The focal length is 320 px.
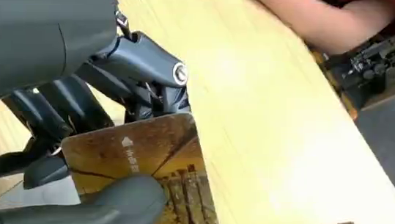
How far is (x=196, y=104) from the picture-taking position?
0.326m

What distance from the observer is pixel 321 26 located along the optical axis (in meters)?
0.526

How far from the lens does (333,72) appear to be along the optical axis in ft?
7.407

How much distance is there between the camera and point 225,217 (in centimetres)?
28.3
